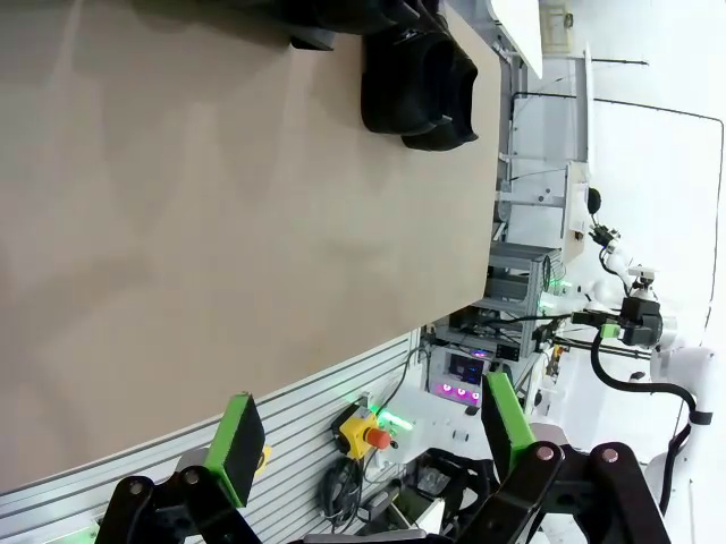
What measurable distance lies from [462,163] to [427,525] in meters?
1.008

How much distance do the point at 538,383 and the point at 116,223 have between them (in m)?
2.553

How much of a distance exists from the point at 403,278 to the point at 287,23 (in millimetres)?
424

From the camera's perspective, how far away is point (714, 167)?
2.595 metres

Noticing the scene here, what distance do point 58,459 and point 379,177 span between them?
19.26 inches

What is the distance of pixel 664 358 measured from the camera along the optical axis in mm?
657

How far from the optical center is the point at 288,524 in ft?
2.351

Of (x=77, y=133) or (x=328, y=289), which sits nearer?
(x=77, y=133)

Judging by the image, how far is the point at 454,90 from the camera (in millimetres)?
501

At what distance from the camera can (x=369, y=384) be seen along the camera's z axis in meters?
0.869

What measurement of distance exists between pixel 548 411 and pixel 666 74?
3251 millimetres

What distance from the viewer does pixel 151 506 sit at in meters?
0.086

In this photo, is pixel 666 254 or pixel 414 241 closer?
pixel 414 241

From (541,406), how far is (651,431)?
146.7cm

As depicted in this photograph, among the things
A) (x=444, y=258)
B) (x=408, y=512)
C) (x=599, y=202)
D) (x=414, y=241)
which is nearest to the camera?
(x=414, y=241)

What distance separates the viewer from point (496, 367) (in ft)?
8.984

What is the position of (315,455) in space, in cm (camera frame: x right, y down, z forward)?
(-9.7, 34.6, 75.4)

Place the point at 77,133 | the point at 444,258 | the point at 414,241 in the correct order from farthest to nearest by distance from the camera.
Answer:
1. the point at 444,258
2. the point at 414,241
3. the point at 77,133

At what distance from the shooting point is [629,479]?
0.078 metres

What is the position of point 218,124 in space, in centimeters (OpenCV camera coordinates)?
(-12.8, -13.5, 32.7)

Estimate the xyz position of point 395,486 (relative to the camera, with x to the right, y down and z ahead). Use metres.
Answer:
(0.082, 0.569, 1.024)

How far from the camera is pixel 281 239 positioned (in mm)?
417

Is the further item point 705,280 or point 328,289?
point 705,280
